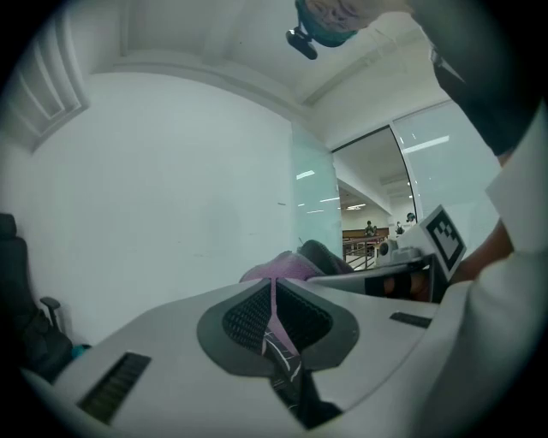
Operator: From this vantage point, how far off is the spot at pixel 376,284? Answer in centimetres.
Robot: 8.5 cm
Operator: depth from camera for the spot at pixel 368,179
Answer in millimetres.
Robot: 2419 mm
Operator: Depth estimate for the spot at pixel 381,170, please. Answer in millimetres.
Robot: 2242 mm
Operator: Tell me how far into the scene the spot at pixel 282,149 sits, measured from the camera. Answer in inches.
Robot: 45.7 in
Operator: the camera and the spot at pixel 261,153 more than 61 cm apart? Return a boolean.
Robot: true
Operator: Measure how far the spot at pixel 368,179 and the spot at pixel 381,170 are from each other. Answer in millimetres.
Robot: 352 mm
